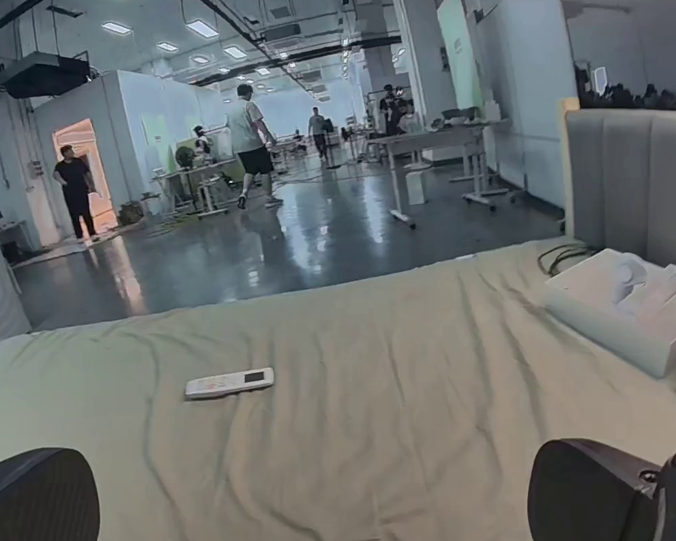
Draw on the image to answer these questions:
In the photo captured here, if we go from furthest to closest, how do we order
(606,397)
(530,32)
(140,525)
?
(530,32) → (606,397) → (140,525)

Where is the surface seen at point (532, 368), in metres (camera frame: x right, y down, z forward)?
(0.306, 0.153, 0.553)

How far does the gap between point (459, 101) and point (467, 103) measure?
11.67 inches

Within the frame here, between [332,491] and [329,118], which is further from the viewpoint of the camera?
[329,118]

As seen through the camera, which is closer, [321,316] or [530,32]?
[321,316]

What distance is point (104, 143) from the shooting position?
6082 millimetres

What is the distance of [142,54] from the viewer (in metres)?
6.24

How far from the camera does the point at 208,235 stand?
448.9 cm

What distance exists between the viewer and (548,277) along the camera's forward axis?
820 mm

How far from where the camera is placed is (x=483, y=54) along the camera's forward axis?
3.57m

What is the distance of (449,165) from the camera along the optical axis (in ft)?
18.50

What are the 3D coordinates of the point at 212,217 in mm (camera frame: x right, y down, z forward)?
(-1821, -766, 5422)

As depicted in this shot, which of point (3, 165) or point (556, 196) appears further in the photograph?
point (3, 165)

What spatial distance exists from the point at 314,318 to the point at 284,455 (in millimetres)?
404

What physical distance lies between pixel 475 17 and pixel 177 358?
4349 millimetres

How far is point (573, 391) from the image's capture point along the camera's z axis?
48.0cm

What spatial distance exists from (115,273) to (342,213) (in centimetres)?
257.7

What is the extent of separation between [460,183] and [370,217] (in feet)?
4.76

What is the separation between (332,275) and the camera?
99.80 inches

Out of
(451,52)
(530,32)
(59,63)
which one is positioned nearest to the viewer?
(530,32)

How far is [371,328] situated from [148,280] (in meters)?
3.09

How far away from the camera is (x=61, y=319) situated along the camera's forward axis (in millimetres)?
2699

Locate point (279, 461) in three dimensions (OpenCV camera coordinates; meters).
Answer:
(-0.075, 0.256, 0.477)
